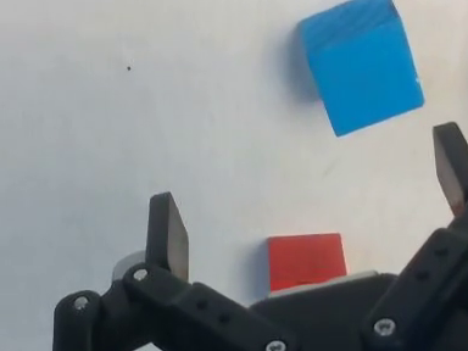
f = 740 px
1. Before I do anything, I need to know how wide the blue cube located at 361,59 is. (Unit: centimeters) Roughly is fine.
Around 5 cm
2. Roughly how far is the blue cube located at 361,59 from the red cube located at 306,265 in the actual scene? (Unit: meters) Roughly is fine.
Around 0.15 m
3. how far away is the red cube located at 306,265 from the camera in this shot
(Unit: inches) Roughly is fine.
Around 19 in
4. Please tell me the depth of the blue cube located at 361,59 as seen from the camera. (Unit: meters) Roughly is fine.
Around 0.37 m
